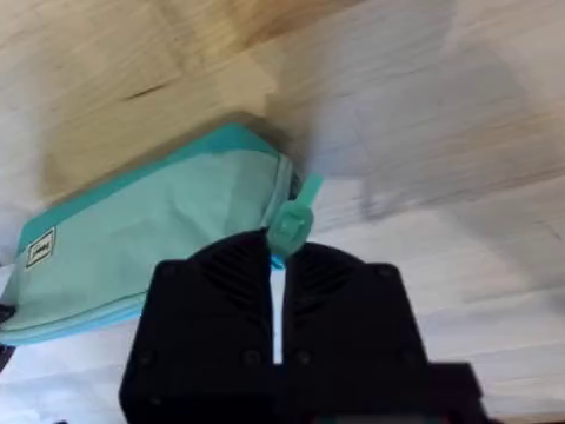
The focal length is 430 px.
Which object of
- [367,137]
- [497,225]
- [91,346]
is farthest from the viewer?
[91,346]

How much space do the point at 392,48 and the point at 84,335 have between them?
36.6cm

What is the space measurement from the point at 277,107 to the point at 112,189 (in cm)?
12.6

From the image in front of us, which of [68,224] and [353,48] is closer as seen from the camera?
[353,48]

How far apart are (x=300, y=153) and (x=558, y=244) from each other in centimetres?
18.3

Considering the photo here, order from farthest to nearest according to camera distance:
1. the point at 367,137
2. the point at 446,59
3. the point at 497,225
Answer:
the point at 497,225
the point at 367,137
the point at 446,59

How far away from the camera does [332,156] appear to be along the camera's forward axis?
0.921 feet

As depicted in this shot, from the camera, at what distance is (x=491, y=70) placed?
9.52 inches

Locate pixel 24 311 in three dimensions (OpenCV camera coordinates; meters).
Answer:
(-0.166, 0.064, 0.274)

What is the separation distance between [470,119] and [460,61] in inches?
1.38

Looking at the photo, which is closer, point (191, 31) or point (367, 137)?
point (191, 31)

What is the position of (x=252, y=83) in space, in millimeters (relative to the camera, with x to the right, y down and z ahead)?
(-19, -79, 262)

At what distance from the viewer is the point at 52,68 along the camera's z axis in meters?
0.274

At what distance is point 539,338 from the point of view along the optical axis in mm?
337

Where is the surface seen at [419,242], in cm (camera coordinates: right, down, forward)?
(9.6, 2.1, 30.6)

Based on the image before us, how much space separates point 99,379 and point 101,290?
25.8 centimetres

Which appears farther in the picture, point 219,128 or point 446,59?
point 219,128

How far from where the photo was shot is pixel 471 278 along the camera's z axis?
31.6 cm

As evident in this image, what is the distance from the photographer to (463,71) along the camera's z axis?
244 millimetres

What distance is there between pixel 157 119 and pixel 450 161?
0.626 ft

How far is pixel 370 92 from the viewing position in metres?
0.256

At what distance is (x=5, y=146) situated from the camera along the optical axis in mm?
309

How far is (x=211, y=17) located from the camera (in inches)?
9.67
